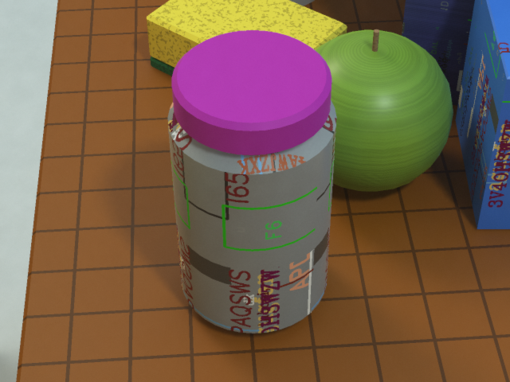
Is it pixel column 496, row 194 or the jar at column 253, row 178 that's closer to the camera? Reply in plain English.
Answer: Comparing pixel column 496, row 194 with the jar at column 253, row 178, the nearer to the camera is the jar at column 253, row 178.
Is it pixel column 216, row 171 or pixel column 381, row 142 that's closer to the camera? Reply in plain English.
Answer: Comparing pixel column 216, row 171 with pixel column 381, row 142, the nearer to the camera is pixel column 216, row 171.
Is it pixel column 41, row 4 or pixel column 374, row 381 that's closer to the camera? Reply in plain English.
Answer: Comparing pixel column 41, row 4 with pixel column 374, row 381, the nearer to the camera is pixel column 374, row 381.
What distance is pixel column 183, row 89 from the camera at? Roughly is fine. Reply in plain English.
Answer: In camera coordinates, pixel column 183, row 89 has a depth of 377 mm.
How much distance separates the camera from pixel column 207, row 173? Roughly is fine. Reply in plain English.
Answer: In this image, the depth of pixel column 207, row 173 is roughly 380 mm.
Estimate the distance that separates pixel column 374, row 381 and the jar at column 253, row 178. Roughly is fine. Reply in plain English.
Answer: The distance from pixel column 374, row 381 to the jar at column 253, row 178 is 106 mm.
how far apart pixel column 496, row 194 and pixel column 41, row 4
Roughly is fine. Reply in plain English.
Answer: The straight-line distance between pixel column 496, row 194 and pixel column 41, row 4 is 1861 mm.
